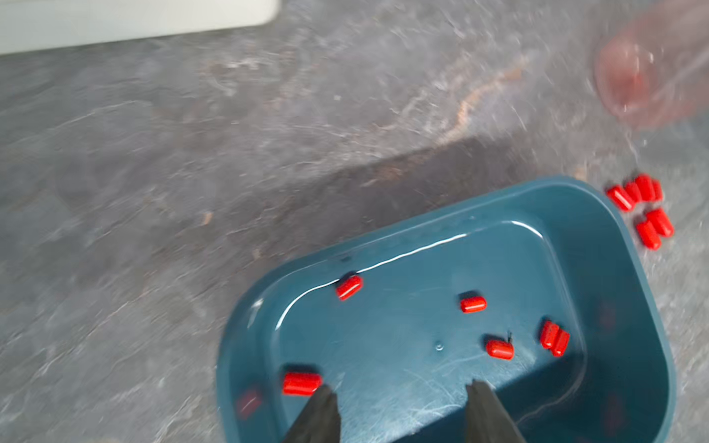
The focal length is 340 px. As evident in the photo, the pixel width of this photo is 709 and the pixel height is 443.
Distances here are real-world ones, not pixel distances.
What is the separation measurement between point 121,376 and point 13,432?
5.6cm

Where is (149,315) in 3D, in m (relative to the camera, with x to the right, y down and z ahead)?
(-0.125, 0.055, 0.227)

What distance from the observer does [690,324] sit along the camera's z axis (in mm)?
254

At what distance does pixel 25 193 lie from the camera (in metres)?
0.231

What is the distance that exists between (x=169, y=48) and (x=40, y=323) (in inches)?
7.05

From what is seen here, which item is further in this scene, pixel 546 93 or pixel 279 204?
pixel 546 93

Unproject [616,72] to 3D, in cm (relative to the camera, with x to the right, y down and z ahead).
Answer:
(23.7, -12.6, 27.4)

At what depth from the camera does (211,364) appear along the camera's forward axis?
226 mm

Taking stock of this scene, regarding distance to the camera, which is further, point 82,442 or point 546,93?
point 546,93

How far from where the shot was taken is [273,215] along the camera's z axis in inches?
9.43

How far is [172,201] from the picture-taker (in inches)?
9.30

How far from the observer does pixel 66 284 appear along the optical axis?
0.226 metres

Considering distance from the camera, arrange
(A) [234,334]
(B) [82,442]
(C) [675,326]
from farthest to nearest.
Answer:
(C) [675,326]
(B) [82,442]
(A) [234,334]

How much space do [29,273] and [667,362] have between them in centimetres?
38.3

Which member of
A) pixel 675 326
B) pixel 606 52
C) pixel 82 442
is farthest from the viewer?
pixel 606 52

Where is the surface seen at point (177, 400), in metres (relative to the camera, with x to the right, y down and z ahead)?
(-0.106, 0.102, 0.222)

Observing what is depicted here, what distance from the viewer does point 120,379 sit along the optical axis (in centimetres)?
22.2

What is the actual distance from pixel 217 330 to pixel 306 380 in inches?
2.53

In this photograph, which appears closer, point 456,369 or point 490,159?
point 456,369

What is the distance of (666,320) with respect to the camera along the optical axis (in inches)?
9.93

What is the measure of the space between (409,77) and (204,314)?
0.706ft

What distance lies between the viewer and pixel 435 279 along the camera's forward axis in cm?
23.8

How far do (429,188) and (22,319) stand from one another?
0.263 meters
